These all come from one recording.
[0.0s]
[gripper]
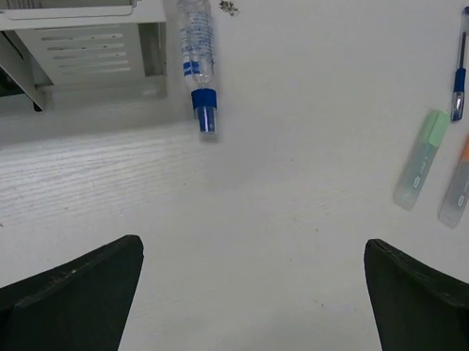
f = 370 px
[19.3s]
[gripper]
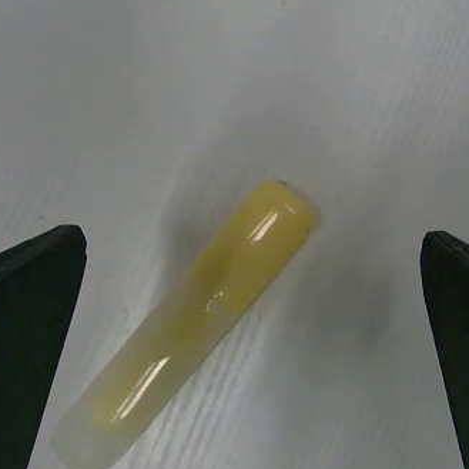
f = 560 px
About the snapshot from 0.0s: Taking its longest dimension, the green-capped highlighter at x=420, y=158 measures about 11.6 cm.
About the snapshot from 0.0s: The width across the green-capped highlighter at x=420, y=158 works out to 2.6 cm.
